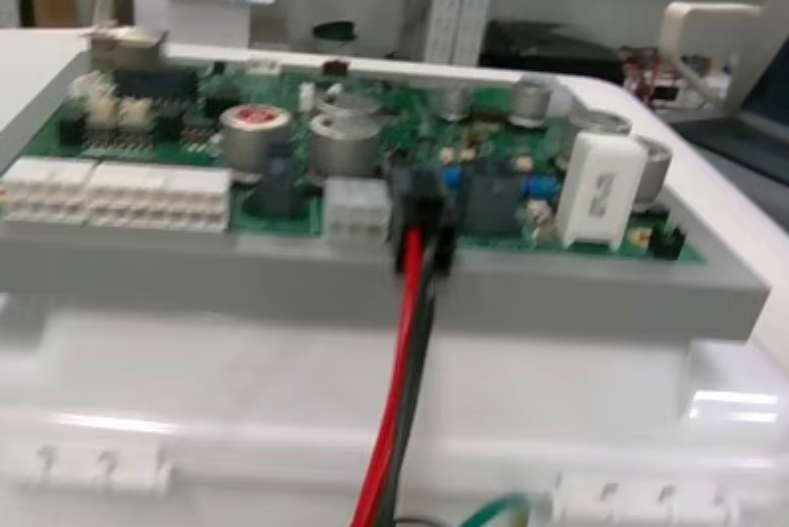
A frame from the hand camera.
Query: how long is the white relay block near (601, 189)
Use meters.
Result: about 0.024 meters
